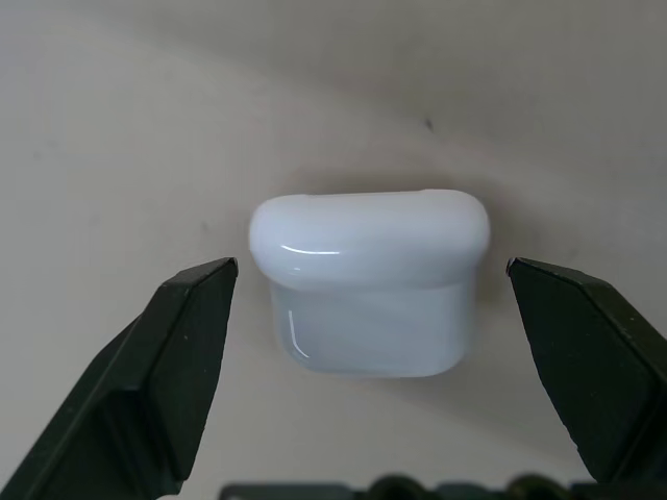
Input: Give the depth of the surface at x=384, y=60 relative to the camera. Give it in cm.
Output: 9.6cm
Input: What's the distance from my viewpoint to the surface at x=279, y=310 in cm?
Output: 9.9cm
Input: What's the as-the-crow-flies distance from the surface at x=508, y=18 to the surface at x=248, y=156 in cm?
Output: 6.9cm
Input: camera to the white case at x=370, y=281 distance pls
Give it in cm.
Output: 8.7cm
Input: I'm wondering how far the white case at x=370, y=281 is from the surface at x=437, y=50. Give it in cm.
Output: 5.6cm
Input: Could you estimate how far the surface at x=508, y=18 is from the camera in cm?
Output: 9.0cm
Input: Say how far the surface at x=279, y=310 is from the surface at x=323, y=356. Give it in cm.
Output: 1.5cm
